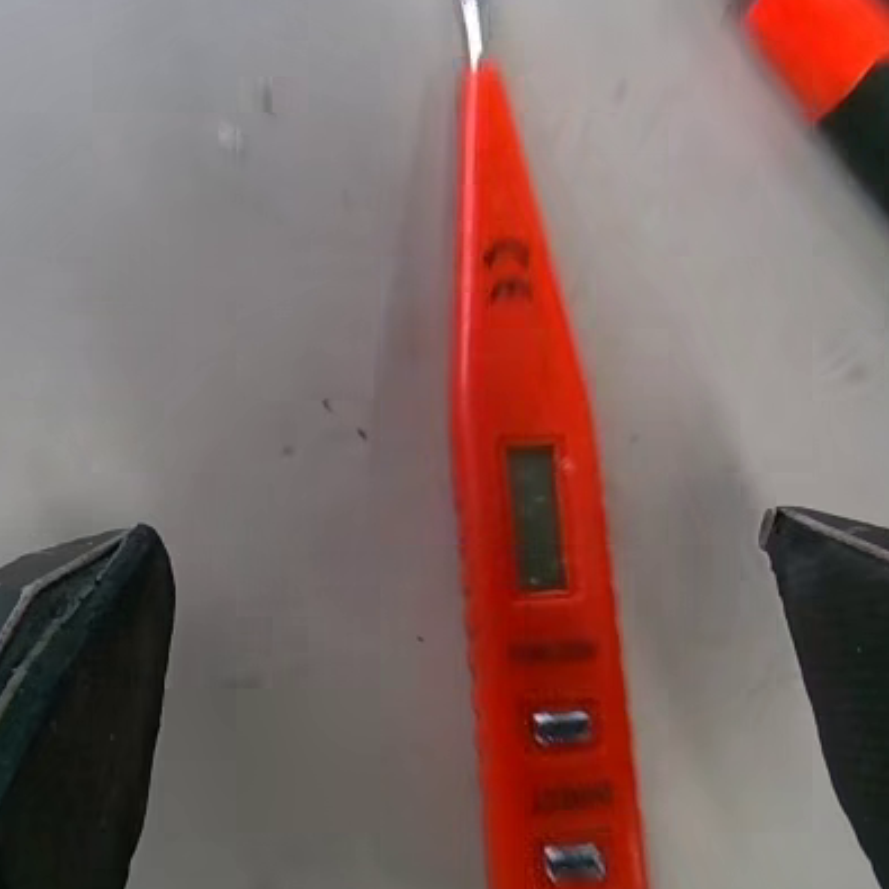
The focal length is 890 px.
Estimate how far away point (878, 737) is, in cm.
7.9
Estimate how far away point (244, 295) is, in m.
0.108
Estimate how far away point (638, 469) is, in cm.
10.7
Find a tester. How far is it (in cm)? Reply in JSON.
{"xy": [525, 530], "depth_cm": 10.0}
